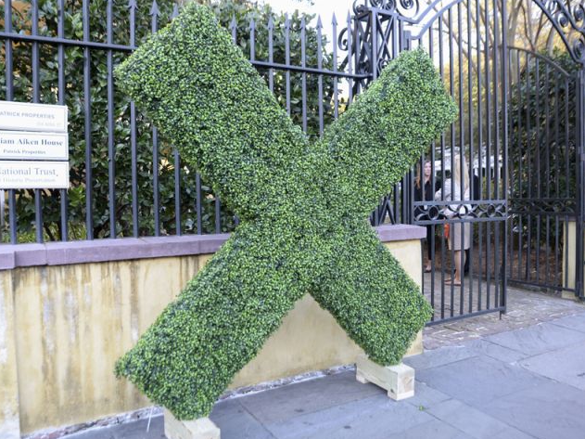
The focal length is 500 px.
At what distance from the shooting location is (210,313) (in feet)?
9.83

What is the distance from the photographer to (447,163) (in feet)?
28.6

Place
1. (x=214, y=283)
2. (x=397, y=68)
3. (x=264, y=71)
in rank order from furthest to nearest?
(x=264, y=71)
(x=397, y=68)
(x=214, y=283)

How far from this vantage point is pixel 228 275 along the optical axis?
305 centimetres

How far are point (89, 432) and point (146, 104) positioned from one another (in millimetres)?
2178

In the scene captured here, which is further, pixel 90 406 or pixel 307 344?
pixel 307 344

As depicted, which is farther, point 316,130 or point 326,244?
point 316,130

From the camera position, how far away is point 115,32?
159 inches

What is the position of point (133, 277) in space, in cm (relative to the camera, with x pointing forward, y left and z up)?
(352, 111, -40)

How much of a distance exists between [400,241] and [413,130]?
4.38ft

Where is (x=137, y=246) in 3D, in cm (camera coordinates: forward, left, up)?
(350, 107, -19)

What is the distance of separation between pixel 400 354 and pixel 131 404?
199 centimetres

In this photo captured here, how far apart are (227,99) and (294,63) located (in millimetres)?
1949

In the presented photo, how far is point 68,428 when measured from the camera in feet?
10.9

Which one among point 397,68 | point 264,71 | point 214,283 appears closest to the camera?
point 214,283

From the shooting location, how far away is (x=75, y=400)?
3.35 metres

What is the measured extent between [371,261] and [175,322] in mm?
1470

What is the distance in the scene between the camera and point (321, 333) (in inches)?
169

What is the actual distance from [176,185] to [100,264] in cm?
81

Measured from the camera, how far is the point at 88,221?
3535 millimetres

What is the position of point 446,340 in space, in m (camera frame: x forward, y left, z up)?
(5.28, -1.62, -1.26)

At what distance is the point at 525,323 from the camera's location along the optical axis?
5786 mm

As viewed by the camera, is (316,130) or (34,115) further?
(316,130)
